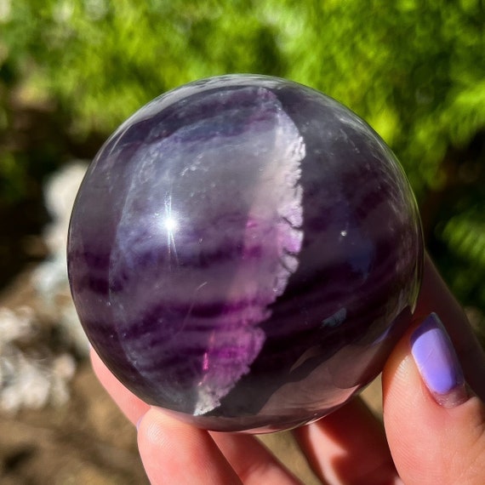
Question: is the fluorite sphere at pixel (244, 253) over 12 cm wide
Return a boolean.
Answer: False

